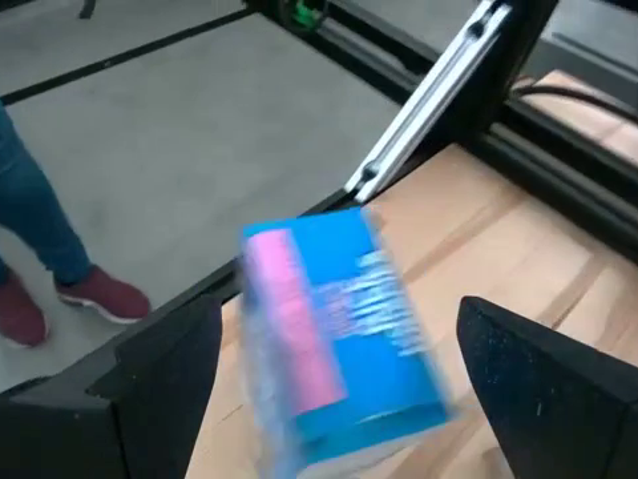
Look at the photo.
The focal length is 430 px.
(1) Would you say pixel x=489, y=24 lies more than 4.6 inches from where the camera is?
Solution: Yes.
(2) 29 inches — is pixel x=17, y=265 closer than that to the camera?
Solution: No.
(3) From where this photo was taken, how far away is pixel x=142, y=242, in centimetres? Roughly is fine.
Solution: 114 centimetres.
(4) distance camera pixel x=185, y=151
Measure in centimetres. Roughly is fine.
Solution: 136 centimetres.
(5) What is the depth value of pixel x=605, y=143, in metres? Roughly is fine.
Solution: 0.37 metres.
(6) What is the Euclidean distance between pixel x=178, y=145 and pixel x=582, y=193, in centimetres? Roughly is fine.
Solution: 127 centimetres.
